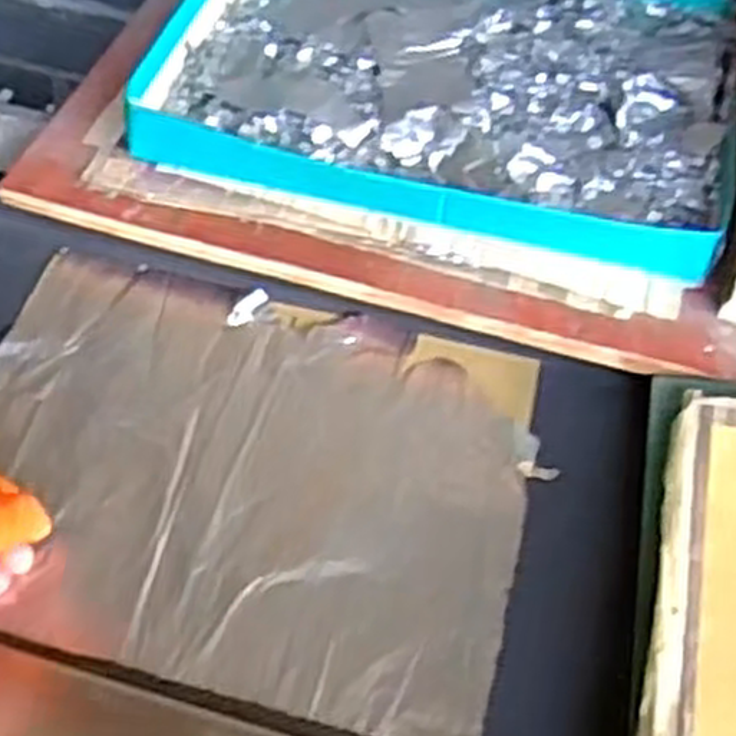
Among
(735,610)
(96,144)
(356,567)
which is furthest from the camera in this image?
(96,144)

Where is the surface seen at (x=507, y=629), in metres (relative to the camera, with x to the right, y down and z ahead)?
(0.056, 0.105, 0.452)

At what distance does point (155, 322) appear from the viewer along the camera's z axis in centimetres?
53.4

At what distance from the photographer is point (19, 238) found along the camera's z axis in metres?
0.564

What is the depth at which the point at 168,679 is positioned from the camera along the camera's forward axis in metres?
0.433

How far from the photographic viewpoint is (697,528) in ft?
1.425

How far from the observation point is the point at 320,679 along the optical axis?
0.436 metres

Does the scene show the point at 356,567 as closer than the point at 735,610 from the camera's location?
No

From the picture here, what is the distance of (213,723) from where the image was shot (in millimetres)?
405

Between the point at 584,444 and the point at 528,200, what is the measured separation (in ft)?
0.418

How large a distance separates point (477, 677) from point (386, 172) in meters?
0.249

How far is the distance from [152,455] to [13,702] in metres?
0.114

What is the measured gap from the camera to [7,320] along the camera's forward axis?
0.528 metres

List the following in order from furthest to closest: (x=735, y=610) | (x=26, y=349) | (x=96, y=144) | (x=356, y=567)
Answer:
1. (x=96, y=144)
2. (x=26, y=349)
3. (x=356, y=567)
4. (x=735, y=610)

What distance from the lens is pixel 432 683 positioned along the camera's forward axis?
0.436 m

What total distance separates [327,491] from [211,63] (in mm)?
255

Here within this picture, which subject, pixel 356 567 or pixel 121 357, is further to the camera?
pixel 121 357

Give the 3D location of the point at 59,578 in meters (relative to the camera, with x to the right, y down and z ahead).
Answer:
(-0.126, 0.086, 0.455)

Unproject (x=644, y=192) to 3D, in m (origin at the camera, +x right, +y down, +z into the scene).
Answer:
(0.139, -0.088, 0.551)

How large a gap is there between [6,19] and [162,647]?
22.32 inches

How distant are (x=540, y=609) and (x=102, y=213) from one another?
280 mm

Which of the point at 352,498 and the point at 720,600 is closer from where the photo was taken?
the point at 720,600

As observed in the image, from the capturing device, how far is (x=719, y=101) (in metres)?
0.585
